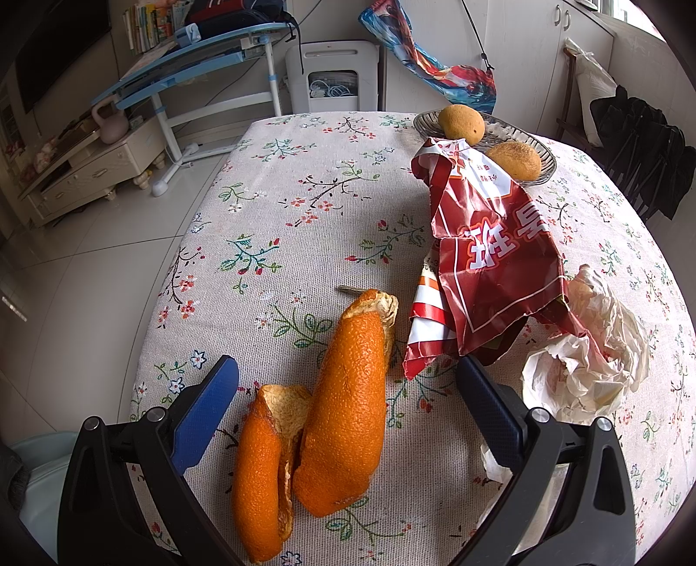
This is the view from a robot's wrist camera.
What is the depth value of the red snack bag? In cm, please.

11.7

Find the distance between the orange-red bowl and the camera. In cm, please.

not in the image

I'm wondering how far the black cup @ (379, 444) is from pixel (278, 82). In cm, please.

no black cup in this image

